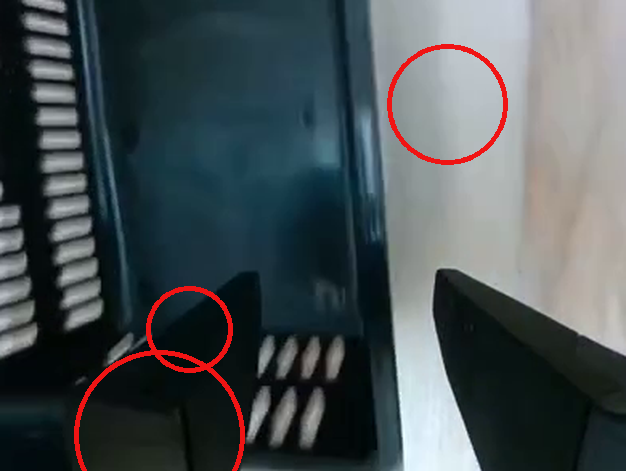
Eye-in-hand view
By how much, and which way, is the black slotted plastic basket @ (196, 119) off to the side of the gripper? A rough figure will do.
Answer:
43 mm to the left
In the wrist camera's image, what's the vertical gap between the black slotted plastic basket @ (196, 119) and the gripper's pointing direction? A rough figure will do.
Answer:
24 mm up
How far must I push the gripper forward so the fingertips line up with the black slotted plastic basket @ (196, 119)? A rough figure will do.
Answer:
68 mm
